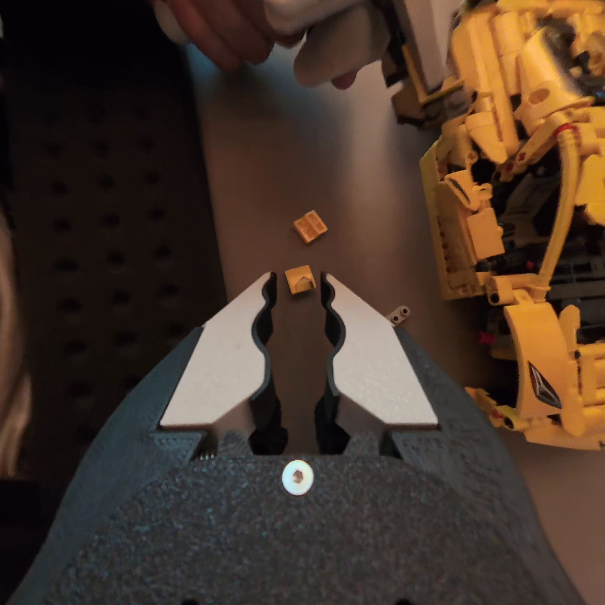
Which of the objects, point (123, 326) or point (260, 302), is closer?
point (260, 302)

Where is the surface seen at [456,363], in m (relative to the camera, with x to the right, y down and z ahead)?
(0.101, 0.040, 0.167)

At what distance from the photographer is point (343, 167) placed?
0.576 feet

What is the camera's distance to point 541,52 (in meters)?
0.130

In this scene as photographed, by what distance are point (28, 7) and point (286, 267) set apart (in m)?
0.206

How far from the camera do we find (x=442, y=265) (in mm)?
168

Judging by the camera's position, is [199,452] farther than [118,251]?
No

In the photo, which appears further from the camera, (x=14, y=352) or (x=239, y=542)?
(x=14, y=352)

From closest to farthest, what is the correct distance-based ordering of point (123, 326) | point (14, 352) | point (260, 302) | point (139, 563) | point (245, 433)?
point (139, 563) < point (245, 433) < point (260, 302) < point (123, 326) < point (14, 352)

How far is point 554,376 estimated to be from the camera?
121mm

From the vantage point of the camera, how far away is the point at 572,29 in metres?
0.142

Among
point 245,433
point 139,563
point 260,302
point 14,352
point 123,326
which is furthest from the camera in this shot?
point 14,352

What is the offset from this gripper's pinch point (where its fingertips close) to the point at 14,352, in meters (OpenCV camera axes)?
(-0.178, 0.046, 0.005)

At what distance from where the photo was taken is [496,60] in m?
0.140

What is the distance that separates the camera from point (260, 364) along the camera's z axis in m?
0.079

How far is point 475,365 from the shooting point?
0.552 ft

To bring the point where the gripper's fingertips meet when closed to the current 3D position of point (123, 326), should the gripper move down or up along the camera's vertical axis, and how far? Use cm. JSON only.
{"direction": "down", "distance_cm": 2.8}

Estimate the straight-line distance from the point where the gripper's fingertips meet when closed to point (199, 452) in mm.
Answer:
109

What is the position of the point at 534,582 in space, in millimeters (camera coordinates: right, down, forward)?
(35, 42, 38)

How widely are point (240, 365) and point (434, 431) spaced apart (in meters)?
0.055

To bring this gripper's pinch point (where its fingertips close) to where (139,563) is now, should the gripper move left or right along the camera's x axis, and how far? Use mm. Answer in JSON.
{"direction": "left", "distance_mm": 25}

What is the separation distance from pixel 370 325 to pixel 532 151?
0.424 ft

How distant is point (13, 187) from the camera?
0.133 meters

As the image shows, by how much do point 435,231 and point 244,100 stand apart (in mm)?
158

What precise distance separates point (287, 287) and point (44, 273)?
0.414ft

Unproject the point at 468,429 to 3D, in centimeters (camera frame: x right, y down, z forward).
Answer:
(4.0, 3.1, 6.2)

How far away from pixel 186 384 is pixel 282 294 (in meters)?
0.095
